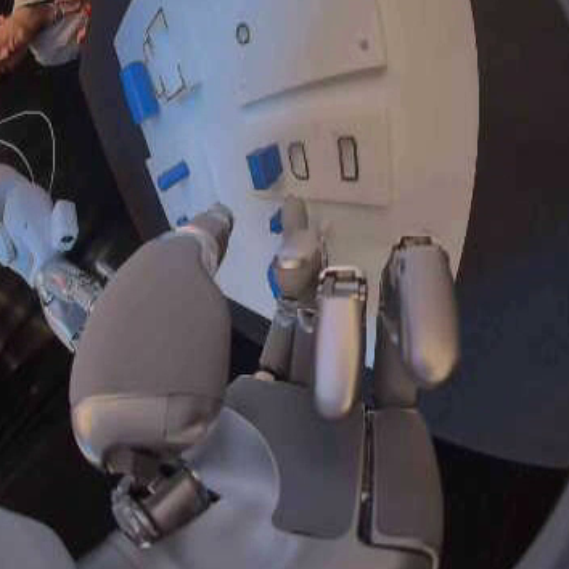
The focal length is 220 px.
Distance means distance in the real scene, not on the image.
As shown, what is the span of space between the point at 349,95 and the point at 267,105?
62 millimetres

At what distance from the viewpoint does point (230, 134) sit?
16.9cm

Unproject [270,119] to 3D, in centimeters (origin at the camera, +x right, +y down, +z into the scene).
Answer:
(-0.7, -9.6, 14.2)

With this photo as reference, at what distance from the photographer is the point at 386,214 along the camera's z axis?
13.9 cm

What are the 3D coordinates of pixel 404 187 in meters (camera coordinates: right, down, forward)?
(0.076, -0.046, 0.121)

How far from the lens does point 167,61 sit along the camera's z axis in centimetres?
13.7

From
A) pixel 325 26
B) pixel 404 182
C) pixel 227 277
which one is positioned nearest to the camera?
pixel 325 26

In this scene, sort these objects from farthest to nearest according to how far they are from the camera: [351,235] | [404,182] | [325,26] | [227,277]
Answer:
1. [227,277]
2. [351,235]
3. [404,182]
4. [325,26]

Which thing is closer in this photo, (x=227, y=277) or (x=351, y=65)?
(x=351, y=65)

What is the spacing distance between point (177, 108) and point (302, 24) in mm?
164

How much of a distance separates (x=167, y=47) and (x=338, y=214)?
193 mm

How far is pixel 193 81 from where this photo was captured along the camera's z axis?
14.7 centimetres

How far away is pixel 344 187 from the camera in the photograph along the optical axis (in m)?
0.139

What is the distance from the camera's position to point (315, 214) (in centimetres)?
17.4

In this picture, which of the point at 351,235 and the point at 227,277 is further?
the point at 227,277

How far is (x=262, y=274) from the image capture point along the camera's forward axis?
0.271 meters

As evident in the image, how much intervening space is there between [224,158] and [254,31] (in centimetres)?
10.2

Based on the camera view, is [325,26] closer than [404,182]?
Yes

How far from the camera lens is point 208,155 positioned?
19.9 centimetres

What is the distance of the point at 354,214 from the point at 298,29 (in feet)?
0.346

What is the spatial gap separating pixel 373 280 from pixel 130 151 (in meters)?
0.439

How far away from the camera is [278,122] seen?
13.9 cm

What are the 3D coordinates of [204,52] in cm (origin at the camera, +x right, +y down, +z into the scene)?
(-6.0, -15.1, 12.9)
